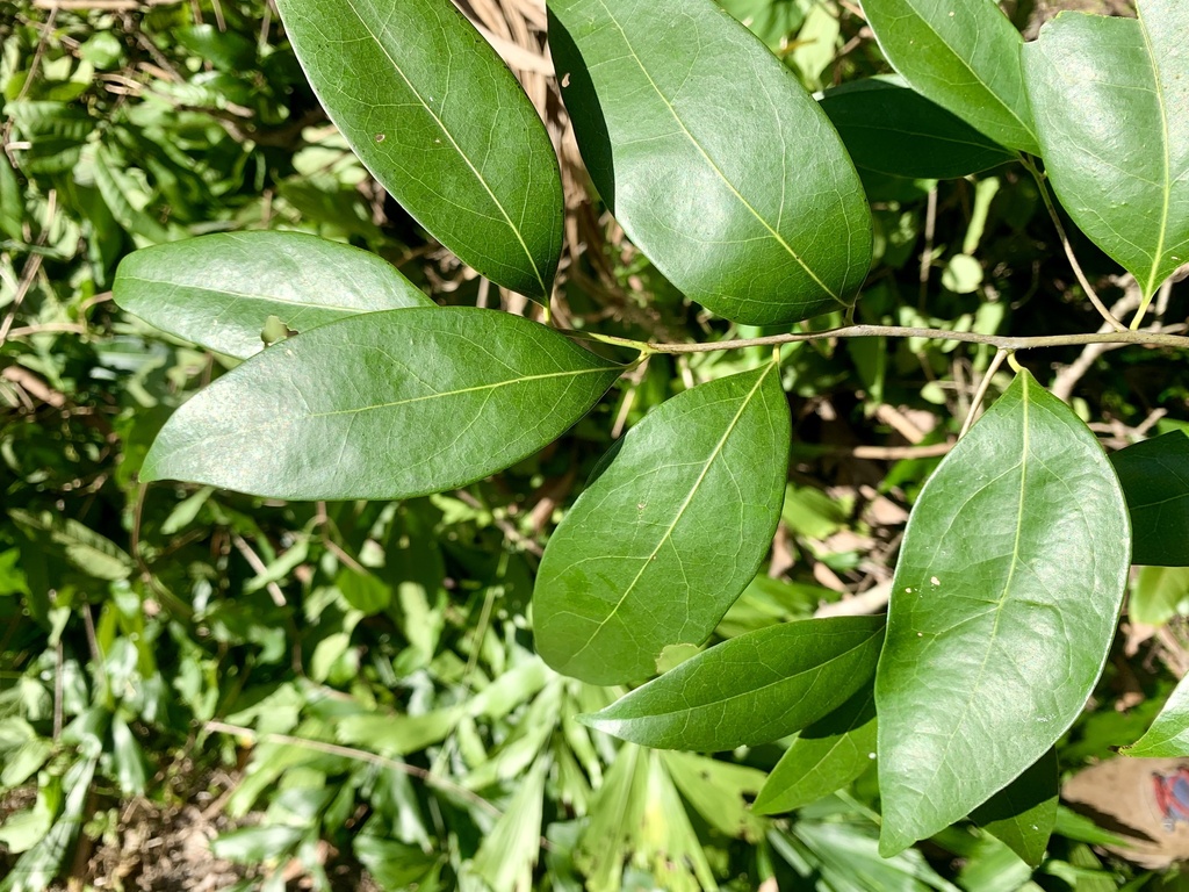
Input: I'm about to grab the small green leaflet at 996,610. How wide is it?
Output: approximately 4.6 centimetres
Input: How far does the small green leaflet at 996,610 extend at its longest?
Output: approximately 9.8 centimetres
Input: What's the distance to the small green leaflet at 996,610 from the camera position?
Output: approximately 20.8 centimetres
